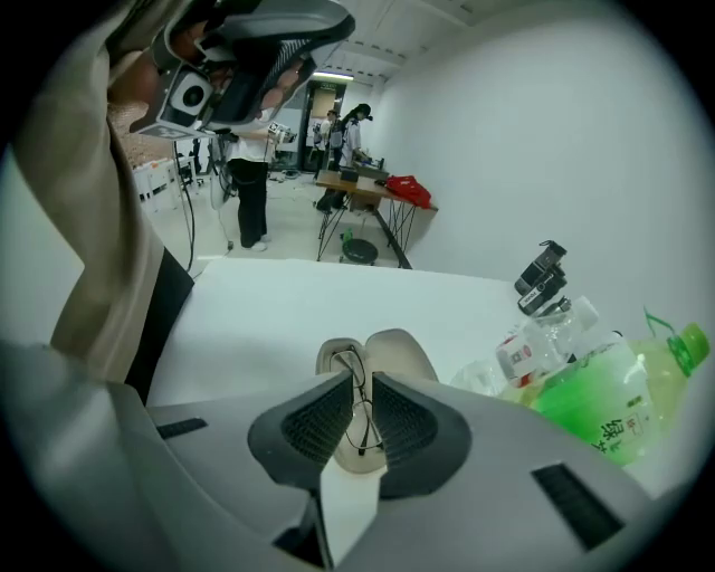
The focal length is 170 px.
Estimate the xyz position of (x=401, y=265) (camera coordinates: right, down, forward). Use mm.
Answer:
(460, -243, 1823)

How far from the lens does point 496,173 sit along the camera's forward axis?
2.546 ft

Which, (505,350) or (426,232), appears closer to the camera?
(505,350)

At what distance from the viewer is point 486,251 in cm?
92.4

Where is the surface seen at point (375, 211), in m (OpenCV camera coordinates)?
(0.267, -1.269, 2.681)

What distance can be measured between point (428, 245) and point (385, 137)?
223.5 centimetres

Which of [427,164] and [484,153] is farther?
[427,164]

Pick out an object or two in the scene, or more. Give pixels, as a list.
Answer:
- glasses (360, 416)

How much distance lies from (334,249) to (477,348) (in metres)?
1.593

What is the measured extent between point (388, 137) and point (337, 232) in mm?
1916

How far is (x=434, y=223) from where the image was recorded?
4.600 feet

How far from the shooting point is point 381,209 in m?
2.536

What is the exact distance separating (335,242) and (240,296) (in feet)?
5.349

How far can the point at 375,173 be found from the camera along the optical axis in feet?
6.931

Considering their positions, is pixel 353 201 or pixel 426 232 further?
pixel 353 201

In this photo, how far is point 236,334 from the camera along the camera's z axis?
22.7cm

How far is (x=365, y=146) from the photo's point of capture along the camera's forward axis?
124.63 inches

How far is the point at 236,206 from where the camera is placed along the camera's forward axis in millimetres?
2069
